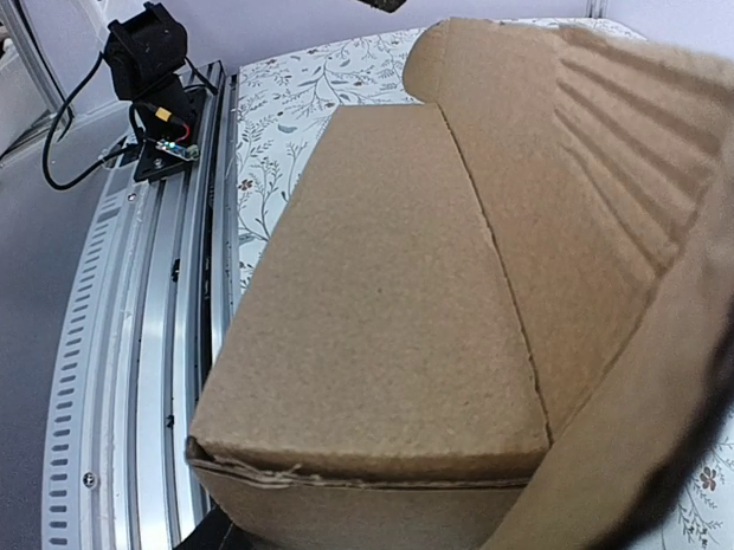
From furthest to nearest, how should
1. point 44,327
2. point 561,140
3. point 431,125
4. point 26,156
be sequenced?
point 26,156, point 44,327, point 431,125, point 561,140

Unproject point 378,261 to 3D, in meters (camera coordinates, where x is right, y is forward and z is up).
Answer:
(0.002, 0.077, 0.002)

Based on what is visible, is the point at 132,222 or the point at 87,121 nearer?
the point at 132,222

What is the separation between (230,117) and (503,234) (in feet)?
1.466

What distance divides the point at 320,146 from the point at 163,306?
0.208 meters

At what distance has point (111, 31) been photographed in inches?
11.57

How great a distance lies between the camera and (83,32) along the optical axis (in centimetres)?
44.0

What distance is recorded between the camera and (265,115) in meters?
0.426

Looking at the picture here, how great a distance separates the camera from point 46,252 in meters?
0.336

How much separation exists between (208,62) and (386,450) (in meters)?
0.696

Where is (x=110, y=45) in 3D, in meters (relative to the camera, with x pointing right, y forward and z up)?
(-0.261, 0.307, 0.233)

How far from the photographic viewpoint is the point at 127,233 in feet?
1.079

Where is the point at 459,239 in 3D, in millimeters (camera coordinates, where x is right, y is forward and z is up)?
(19, 82, 7)

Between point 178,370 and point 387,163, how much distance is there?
205mm

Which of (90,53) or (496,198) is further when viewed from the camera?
(90,53)

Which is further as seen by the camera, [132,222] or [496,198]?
[132,222]

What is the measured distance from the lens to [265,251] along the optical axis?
81 mm

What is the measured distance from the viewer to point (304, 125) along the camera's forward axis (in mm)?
398

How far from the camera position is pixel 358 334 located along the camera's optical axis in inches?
2.45

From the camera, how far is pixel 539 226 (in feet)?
0.208

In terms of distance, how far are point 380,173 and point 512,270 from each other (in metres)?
0.052

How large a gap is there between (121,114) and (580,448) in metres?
0.677

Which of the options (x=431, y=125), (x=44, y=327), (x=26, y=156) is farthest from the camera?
(x=26, y=156)
